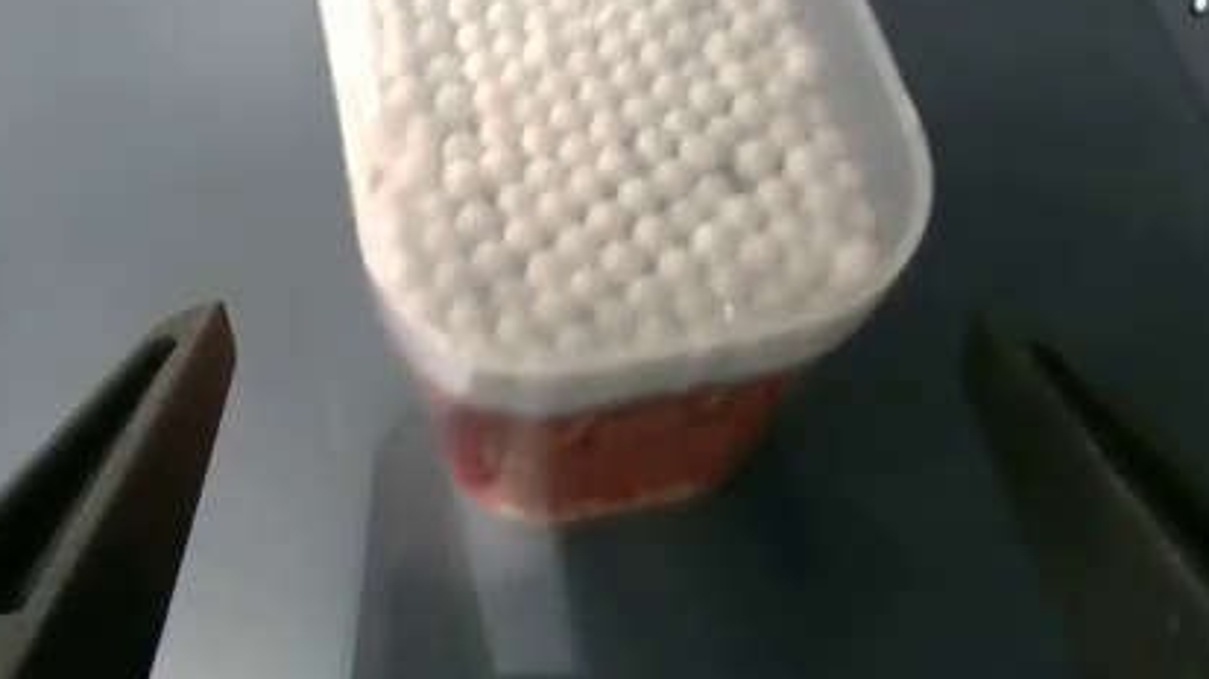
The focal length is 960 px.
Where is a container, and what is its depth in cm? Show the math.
Location: (636, 144)
Opposite edges: (353, 195), (911, 106)
Size in pixels = sqrt((911 - 353)**2 + (195 - 106)**2) = 565 px
Real size ~ 6.4 cm
Depth = focal length * real size / size in pixels = 960 * 6.4 / 565 = 10.9 cm
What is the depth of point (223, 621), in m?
0.161
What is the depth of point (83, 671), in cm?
8.3
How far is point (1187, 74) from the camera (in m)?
0.204
